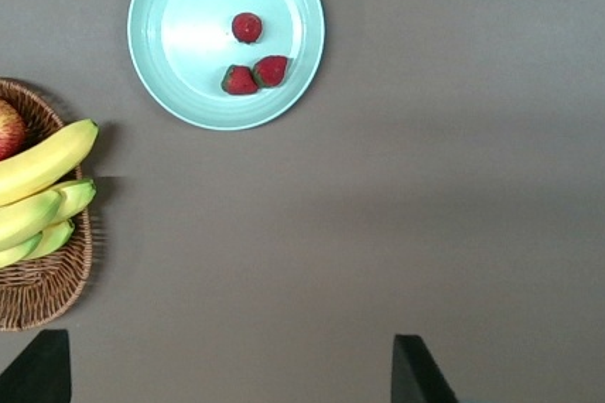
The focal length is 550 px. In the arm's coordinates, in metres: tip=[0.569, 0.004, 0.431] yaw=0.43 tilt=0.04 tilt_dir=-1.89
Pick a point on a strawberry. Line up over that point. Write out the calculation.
Strawberry: pixel (248, 27)
Where the gripper would land: (269, 167)
Gap right in the image ≈ -0.017 m
Gap up in the image ≈ 0.144 m
Image right, in the arm's axes = (cos(yaw), sin(yaw)) = (cos(0.43), sin(0.43)) = (0.909, 0.417)
Image up, in the arm's axes = (-sin(yaw), cos(yaw)) = (-0.417, 0.909)
Move = gap right × image right + gap up × image up = -0.017 × (0.909, 0.417) + 0.144 × (-0.417, 0.909) = (-0.076, 0.124) m
Goal = tip + move = (0.569, 0.004) + (-0.076, 0.124) = (0.493, 0.128) m
Distance to move = √((-0.076)² + 0.124²) = 0.145 m
Lined up before the move (within 0.02 m)? 0.145 ≥ 0.02, so no
